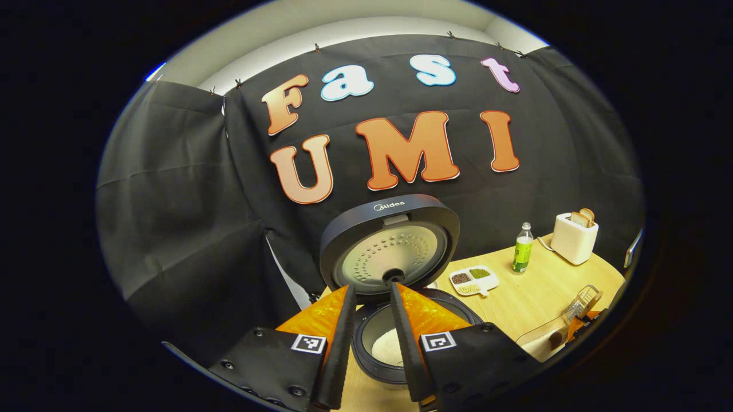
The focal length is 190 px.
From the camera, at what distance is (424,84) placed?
558mm

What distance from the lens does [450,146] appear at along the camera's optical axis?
610 millimetres

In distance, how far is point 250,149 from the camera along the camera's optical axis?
0.804 m

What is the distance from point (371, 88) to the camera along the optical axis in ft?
1.993

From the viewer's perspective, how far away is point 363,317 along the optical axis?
0.310m

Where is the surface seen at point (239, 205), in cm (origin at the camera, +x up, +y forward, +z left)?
(1.3, 80.2, 67.7)

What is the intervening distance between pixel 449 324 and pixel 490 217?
0.737m

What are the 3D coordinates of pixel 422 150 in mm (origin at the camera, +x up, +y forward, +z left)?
(238, 626, -206)

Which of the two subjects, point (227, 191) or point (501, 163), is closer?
point (501, 163)

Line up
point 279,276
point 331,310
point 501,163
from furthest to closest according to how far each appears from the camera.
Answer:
point 279,276
point 501,163
point 331,310

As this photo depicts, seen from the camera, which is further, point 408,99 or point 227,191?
point 227,191

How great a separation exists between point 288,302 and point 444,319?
1288 millimetres

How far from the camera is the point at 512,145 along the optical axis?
1.791ft

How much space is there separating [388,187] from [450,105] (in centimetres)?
46.4

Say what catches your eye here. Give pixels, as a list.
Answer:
- rice cooker (395,343)
- wooden table (532,297)
- wire chopstick holder (586,300)
- white toaster (574,237)
- green-labelled bottle (521,248)

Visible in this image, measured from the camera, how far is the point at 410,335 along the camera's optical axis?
7.0cm

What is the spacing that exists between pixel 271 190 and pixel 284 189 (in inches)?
5.02

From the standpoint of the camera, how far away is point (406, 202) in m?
0.209
